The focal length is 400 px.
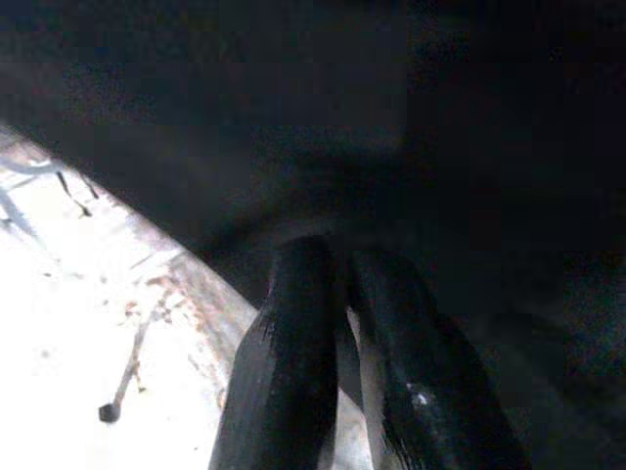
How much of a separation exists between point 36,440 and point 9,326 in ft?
1.134

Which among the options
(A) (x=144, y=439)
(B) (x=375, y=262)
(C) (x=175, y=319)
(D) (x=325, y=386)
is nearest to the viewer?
(D) (x=325, y=386)

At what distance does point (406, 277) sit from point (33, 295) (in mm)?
1282

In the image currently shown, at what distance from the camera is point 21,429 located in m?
0.836

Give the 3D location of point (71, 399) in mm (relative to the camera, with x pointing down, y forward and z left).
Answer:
(361, 862, 532)

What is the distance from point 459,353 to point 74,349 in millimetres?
1096

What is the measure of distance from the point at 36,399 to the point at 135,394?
0.753 feet

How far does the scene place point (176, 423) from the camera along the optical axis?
2.630 ft

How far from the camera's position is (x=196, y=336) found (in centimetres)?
92.4

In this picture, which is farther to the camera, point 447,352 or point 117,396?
point 117,396

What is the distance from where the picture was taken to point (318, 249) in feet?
0.283

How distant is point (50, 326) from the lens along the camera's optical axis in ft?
3.275

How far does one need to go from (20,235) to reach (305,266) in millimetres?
929

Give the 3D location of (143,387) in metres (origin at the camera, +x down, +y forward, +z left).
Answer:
(0.332, 0.860, 0.376)

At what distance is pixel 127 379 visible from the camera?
87.7 cm

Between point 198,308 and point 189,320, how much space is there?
1.39 inches

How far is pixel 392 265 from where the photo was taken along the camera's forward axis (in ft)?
0.254

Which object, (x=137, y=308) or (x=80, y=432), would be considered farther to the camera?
(x=137, y=308)

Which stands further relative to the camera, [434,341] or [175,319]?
[175,319]

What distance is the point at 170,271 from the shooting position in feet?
3.498

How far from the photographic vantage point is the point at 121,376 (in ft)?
2.893

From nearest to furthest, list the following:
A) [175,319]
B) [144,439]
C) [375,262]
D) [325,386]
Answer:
[325,386], [375,262], [144,439], [175,319]

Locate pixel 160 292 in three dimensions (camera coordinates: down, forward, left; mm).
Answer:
(150, 1025, 401)
